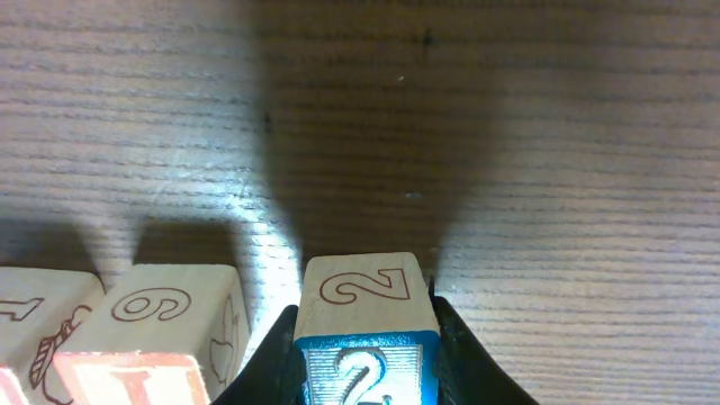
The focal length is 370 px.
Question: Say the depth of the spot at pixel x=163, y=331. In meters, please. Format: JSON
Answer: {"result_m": 0.082}

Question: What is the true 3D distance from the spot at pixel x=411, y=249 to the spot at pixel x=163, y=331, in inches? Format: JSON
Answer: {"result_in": 2.5}

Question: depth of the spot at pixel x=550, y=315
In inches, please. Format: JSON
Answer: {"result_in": 4.3}

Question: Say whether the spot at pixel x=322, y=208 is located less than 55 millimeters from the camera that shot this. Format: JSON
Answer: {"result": false}

